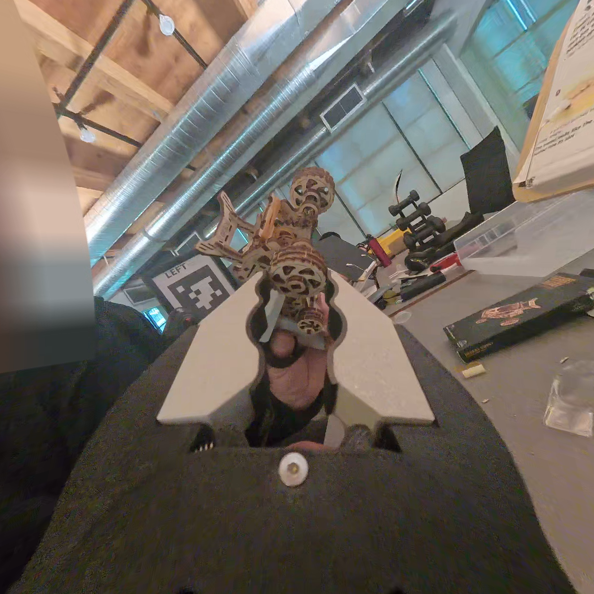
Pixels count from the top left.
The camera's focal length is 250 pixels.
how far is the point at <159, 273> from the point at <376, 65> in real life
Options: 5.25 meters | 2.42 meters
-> 5.25 meters
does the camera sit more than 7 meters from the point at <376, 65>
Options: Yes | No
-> No
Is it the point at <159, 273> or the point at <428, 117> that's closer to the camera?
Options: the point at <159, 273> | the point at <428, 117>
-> the point at <159, 273>
